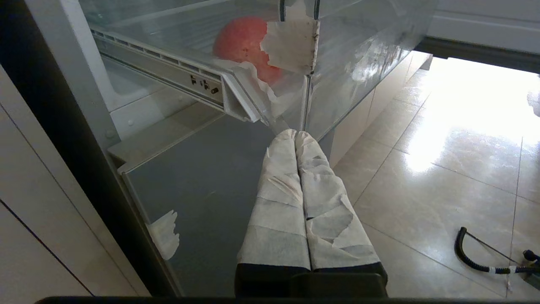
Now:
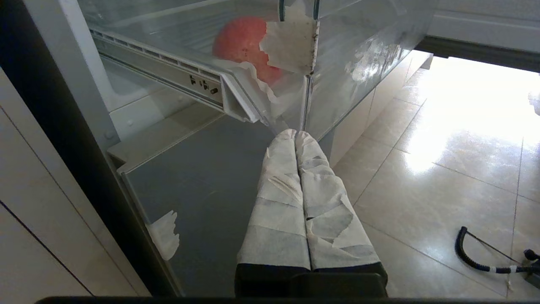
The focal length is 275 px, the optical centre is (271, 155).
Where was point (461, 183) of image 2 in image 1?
[460, 184]
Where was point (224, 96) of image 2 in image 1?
[224, 95]
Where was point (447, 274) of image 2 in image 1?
[446, 275]
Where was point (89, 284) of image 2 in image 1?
[90, 284]
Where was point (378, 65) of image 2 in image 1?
[377, 65]
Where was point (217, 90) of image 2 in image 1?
[218, 90]
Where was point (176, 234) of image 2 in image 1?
[176, 234]
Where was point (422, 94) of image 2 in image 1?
[421, 95]
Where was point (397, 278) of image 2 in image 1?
[397, 278]
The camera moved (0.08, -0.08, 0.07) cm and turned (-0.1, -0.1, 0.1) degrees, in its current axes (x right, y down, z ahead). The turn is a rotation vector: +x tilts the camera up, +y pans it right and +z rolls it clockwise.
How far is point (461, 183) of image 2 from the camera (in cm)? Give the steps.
Match in image 1: (460, 184)
Lens distortion: small
Corrected for the turn = (460, 184) rotated by (0.1, 0.1, -0.1) degrees = (461, 183)
Disparity in x = 461 - 461 = 0 px, too small to triangulate
Depth by eye: about 140.3 cm
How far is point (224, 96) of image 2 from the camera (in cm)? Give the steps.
Match in image 1: (224, 95)
Lens distortion: small
Corrected for the turn = (224, 95) rotated by (0.1, 0.1, -0.1) degrees = (224, 95)
Disparity in y = 95 - 96 = -1 px, too small to triangulate
Depth by eye: about 25.2 cm
